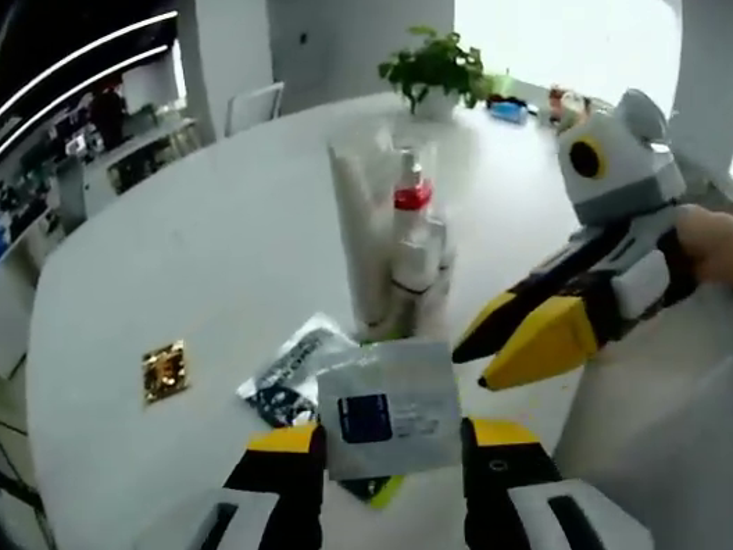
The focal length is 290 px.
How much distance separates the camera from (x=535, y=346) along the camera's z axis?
0.091 m

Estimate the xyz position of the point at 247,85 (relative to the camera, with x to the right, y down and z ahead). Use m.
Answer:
(-1.178, -1.816, 2.242)

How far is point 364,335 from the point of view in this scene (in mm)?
266

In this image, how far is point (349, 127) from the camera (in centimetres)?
84.5

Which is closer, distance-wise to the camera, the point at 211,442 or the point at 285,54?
the point at 211,442

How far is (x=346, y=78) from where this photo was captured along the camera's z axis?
2.469 m

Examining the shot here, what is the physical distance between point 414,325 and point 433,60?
0.891 m

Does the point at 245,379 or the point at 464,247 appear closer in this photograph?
the point at 245,379

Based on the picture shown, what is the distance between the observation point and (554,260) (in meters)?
0.154

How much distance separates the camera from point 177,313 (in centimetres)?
31.5

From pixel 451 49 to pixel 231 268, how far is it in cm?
92.7

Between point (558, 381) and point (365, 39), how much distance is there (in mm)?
2970

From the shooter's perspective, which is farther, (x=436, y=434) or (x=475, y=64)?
(x=475, y=64)

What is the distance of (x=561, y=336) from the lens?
9.0cm

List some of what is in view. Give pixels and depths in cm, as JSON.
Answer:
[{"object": "round white table", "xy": [218, 259], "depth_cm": 38.5}, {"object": "white tube", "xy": [356, 239], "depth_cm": 18.6}, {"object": "white bench", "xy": [218, 231], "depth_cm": 44.1}]

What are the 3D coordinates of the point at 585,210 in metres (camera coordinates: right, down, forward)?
(0.141, -0.044, 0.150)

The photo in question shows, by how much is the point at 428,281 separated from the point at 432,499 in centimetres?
16.3

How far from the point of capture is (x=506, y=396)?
217 mm
